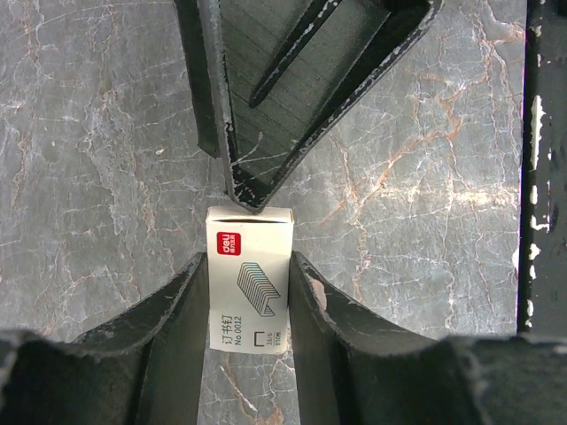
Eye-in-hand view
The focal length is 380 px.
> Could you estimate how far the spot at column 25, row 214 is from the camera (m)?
That's 0.239 metres.
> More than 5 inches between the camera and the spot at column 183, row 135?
Yep.
